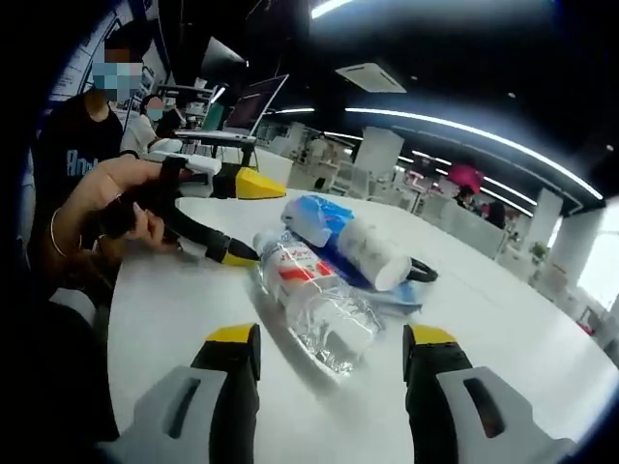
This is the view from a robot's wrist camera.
### So how far is pixel 443,117 from pixel 297,134, in metres? Digits only.
3.38

### Pixel 446,337 vs pixel 433,80: is the first one farther from the camera? Return a boolean.
false

### What's the distance to pixel 342,327 from the camera position, in metres? Digits only.
0.13

### Given pixel 297,134 and pixel 459,215, return the one closer to the camera.
pixel 459,215

